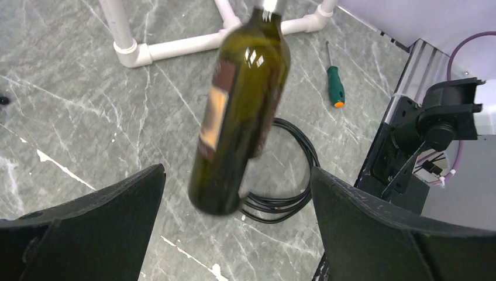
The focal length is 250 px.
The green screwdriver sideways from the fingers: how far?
right by 16.6 cm
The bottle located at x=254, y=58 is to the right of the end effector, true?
yes
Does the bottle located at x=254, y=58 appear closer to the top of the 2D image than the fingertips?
yes
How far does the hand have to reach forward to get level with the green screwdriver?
29.5 cm
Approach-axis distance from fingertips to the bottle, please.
11.3 cm
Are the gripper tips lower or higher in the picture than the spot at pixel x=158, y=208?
higher
